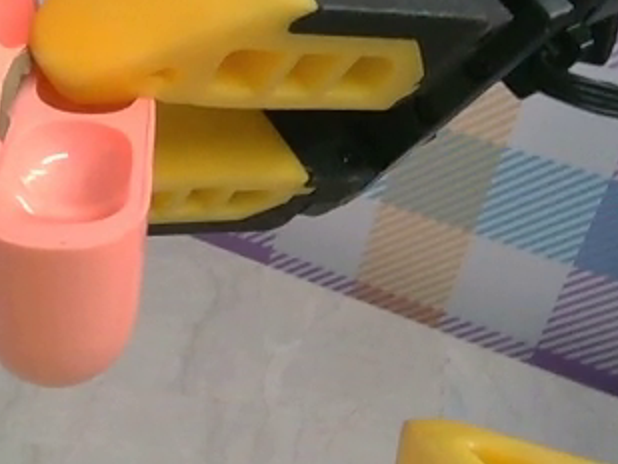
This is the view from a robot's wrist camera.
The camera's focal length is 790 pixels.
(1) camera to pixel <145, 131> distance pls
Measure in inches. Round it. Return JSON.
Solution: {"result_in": 4}
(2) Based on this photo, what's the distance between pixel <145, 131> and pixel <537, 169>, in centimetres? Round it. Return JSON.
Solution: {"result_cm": 65}
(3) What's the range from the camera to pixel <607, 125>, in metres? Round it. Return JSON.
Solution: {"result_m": 0.69}
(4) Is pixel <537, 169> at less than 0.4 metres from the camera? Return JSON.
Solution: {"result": false}
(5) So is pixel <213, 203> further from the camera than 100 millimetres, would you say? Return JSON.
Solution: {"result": true}
